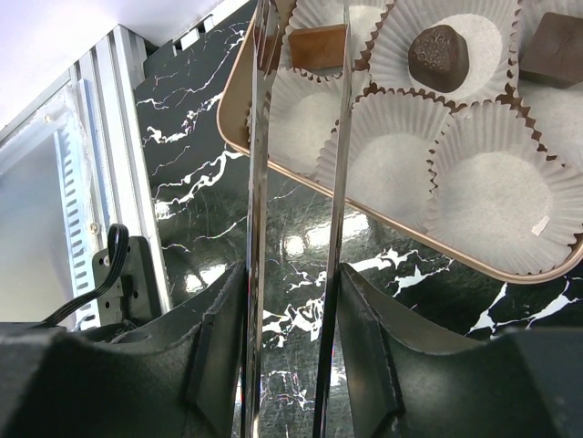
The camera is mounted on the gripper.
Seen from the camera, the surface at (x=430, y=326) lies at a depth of 8.0 cm.
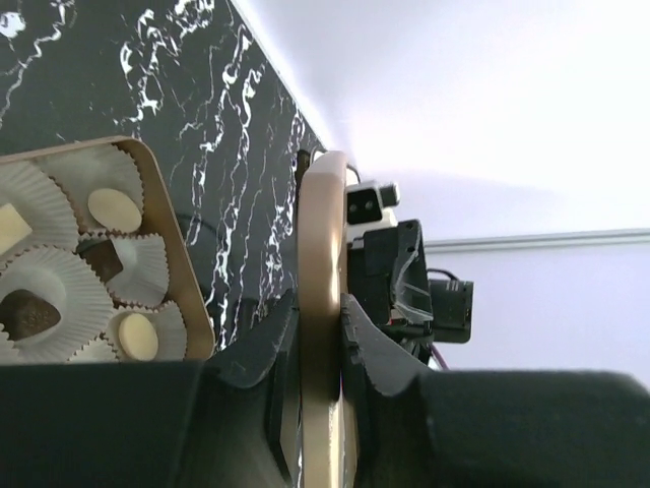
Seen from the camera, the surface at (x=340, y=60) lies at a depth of 59.1 cm.
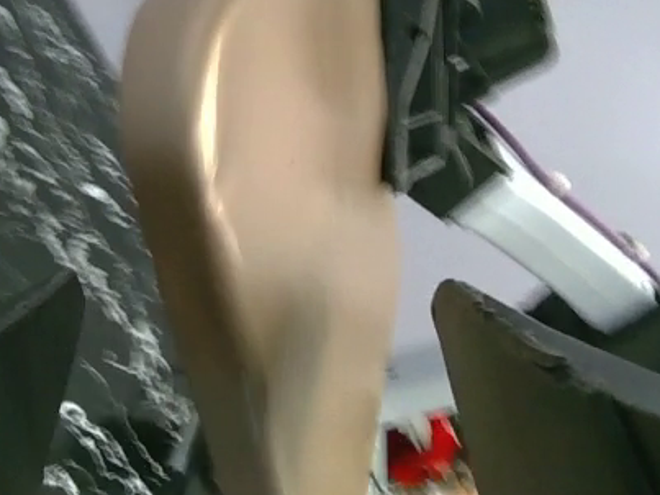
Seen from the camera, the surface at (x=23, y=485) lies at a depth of 11.4 cm.
